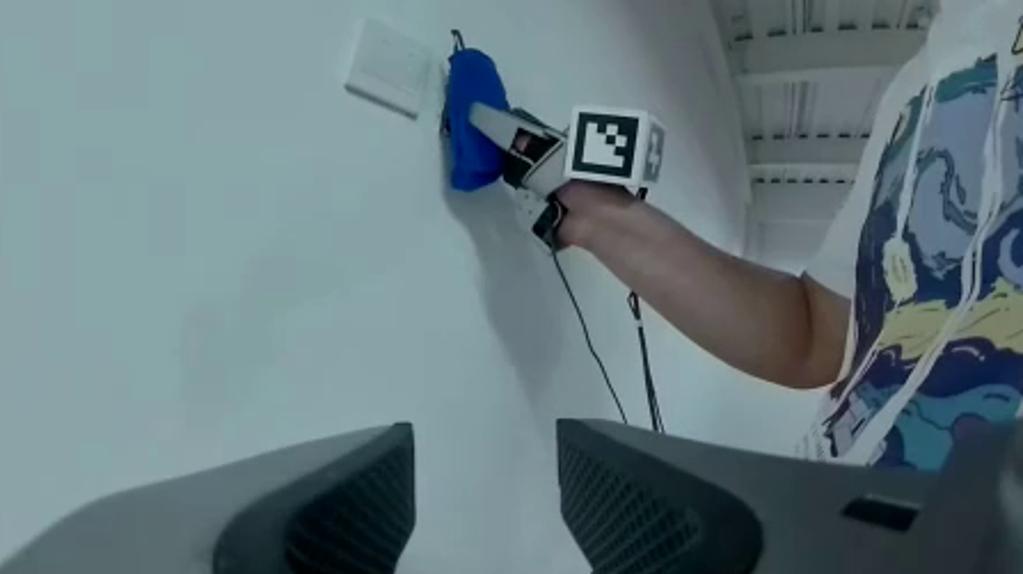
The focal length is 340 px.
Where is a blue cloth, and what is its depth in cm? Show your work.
Pixel: (474, 83)
Endpoints: (468, 191), (480, 54)
Apparent size = √((480 - 468)² + (191 - 54)²) = 138 px
Real size ≈ 15.7 cm
Distance = focal length · real size / apparent size = 340 · 15.7 / 138 = 38.7 cm
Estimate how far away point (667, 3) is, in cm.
115.6
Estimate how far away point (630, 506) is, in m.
0.06
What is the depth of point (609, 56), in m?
0.72
